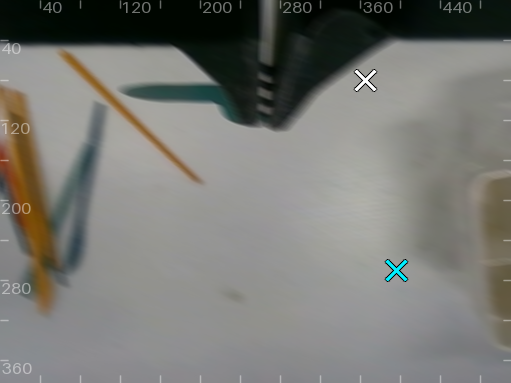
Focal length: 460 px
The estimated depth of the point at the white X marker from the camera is 0.426 m.
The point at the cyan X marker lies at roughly 0.455 m from the camera.
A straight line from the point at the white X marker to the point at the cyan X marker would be 0.187 m long.
